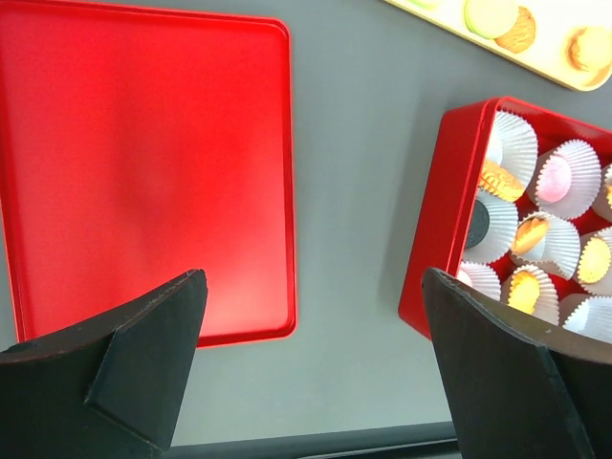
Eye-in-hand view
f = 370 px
pixel <295, 37> distance from lens: 11 inches
depth offset pixel <540, 45> relative to pixel <122, 106>: 3 inches
depth at pixel <115, 316>: 4 inches
less depth (pixel <458, 283> vs pixel <573, 268>): pixel <458, 283>
distance from camera to pixel <201, 181>: 11 inches
